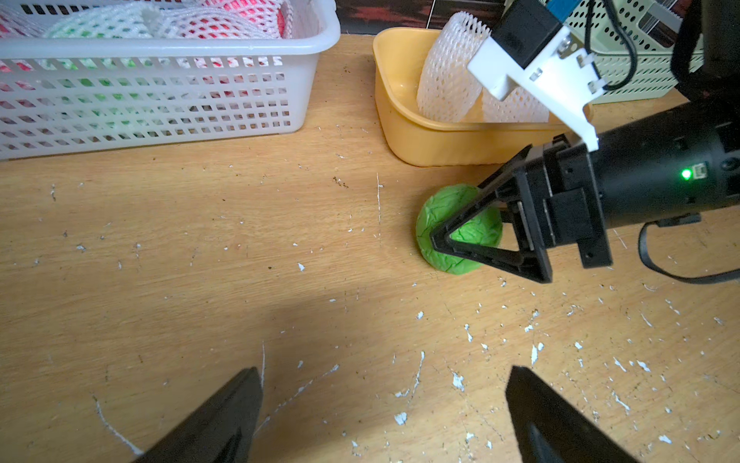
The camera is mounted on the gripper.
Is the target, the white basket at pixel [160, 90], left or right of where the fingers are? Left
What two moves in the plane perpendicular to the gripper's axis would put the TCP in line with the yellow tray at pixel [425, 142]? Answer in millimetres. 46 millimetres right; 48 millimetres up
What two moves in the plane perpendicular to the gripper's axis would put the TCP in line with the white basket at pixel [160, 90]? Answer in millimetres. 166 millimetres left; 90 millimetres up
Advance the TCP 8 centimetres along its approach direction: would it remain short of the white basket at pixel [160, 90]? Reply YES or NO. YES
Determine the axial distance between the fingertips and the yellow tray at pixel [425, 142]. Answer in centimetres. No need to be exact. 20 centimetres
